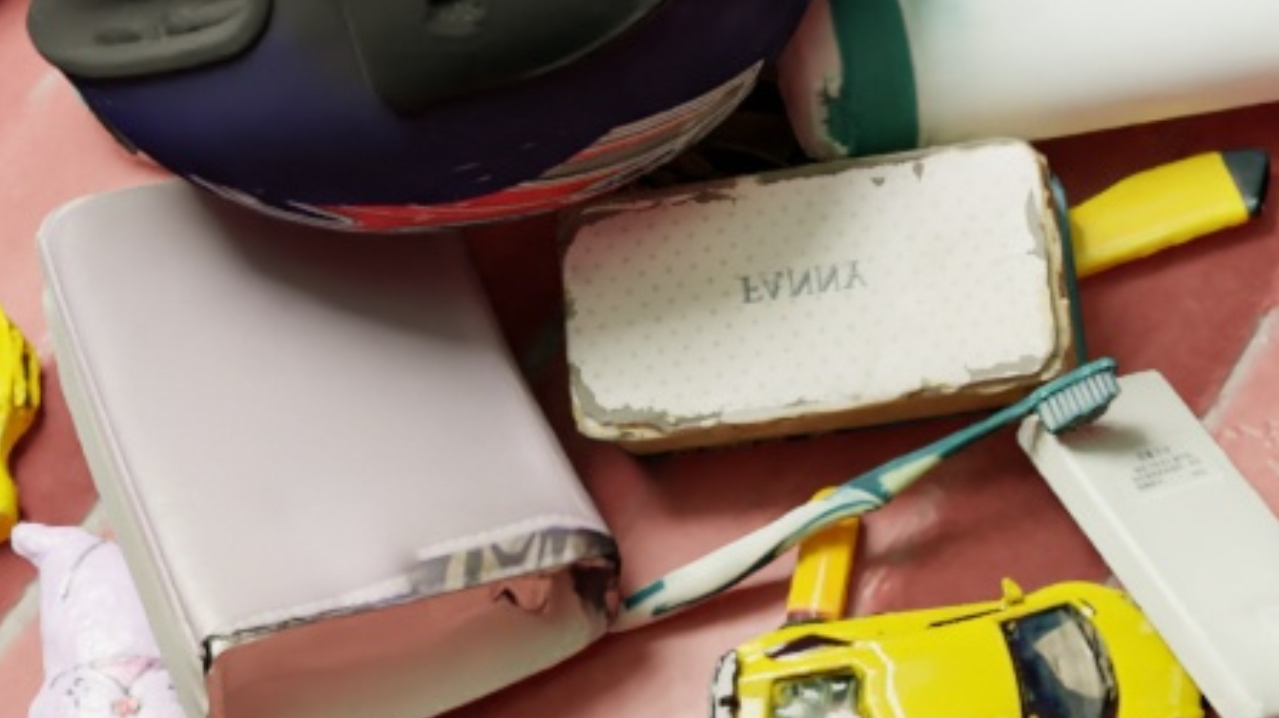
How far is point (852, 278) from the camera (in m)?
0.85
